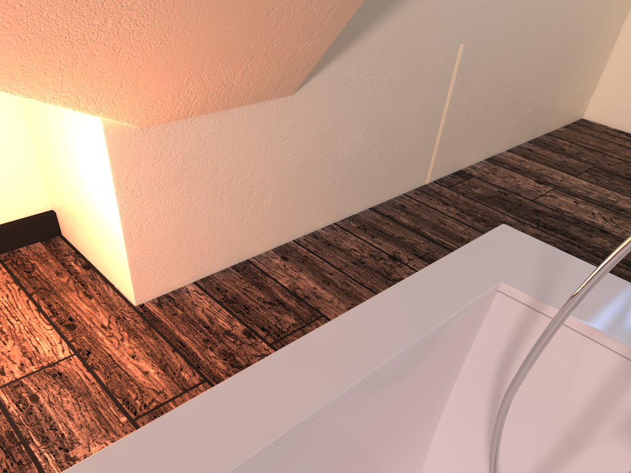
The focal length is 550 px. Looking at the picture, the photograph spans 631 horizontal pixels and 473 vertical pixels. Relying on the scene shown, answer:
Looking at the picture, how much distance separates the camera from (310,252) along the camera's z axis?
6.40 ft

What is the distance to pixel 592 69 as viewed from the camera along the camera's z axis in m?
3.09

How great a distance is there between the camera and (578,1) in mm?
2557

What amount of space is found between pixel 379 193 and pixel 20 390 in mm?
1463

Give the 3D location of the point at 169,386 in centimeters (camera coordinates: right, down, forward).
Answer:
(-38, 33, 141)

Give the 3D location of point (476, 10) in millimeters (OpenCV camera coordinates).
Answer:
(601, -930, 2045)

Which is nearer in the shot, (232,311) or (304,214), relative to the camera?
(232,311)

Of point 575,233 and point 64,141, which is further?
point 575,233

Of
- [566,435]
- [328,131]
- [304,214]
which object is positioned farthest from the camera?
[304,214]

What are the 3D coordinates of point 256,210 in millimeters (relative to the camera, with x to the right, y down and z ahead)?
(-194, -155, 1786)

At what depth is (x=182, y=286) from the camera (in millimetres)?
1743

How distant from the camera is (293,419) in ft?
1.73

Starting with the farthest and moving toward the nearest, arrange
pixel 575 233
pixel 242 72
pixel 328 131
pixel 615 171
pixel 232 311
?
pixel 615 171, pixel 575 233, pixel 328 131, pixel 232 311, pixel 242 72

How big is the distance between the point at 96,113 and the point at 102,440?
29.3 inches

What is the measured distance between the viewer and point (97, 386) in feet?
4.58

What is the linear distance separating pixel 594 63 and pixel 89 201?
2843 mm

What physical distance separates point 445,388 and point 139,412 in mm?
841

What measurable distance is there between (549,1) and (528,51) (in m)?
0.21

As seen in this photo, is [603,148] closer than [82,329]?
No

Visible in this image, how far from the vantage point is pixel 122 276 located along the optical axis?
1.62 meters

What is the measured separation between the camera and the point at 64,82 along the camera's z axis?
1.02 m

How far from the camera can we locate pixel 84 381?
4.61 feet

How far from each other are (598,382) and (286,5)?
94cm
